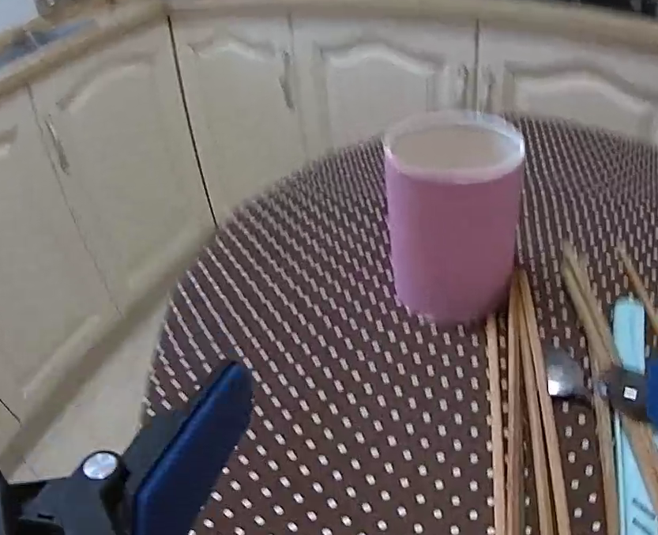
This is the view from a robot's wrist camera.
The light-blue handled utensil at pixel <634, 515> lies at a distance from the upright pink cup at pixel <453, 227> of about 182 mm.
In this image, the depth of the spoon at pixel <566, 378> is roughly 249 mm.
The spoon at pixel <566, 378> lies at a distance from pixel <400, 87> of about 774 mm.
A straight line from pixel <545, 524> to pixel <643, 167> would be 386 mm long.
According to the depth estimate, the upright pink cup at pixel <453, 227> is 260 mm from the camera.
